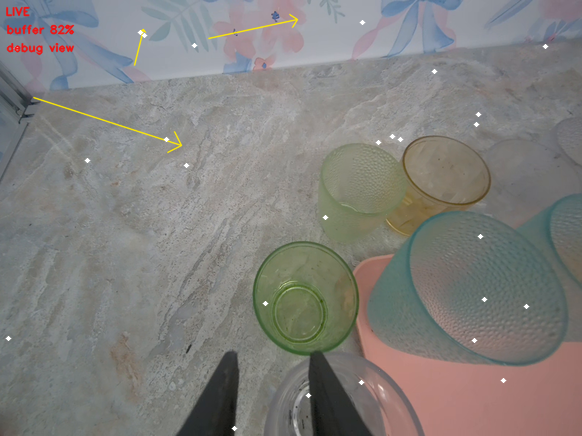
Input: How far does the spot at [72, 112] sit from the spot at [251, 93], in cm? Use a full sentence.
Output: Measured in 3D, the distance from the spot at [251, 93] to the spot at [72, 112] is 28.1 cm.
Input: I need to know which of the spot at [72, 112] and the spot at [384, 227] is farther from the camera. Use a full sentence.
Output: Looking at the spot at [72, 112] and the spot at [384, 227], the one further back is the spot at [72, 112].
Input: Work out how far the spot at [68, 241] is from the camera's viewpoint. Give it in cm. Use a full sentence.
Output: From the lens, the spot at [68, 241] is about 26.7 cm away.
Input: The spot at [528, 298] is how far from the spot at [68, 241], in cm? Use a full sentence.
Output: The 3D distance between the spot at [68, 241] and the spot at [528, 298] comes to 40.5 cm.
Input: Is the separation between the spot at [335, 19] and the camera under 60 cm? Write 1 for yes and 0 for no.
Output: 1
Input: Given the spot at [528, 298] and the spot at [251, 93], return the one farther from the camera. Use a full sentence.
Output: Of the spot at [528, 298] and the spot at [251, 93], the one farther from the camera is the spot at [251, 93].
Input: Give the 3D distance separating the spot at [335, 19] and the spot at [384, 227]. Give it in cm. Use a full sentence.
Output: The distance separating the spot at [335, 19] and the spot at [384, 227] is roughly 34.1 cm.
